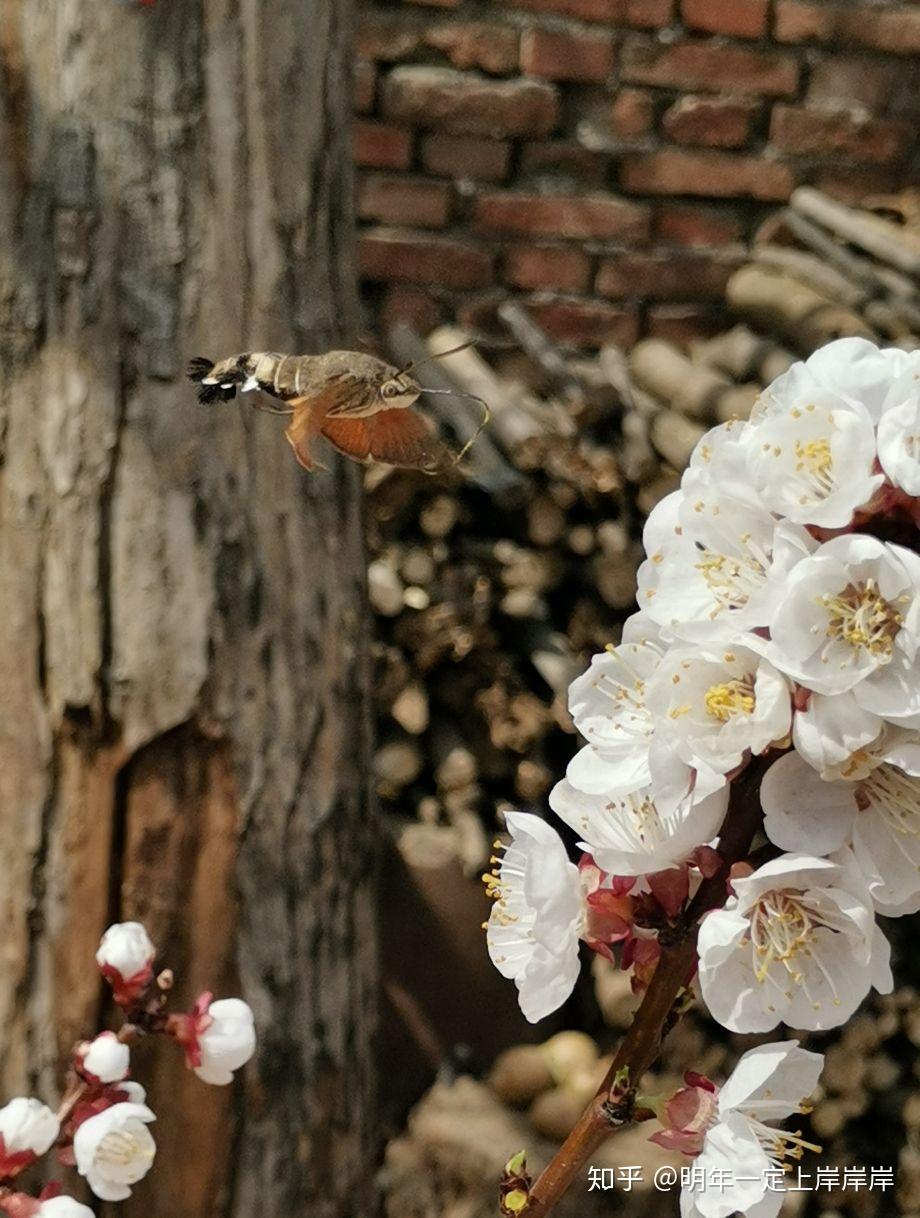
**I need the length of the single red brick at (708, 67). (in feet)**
roughly 0.8 feet

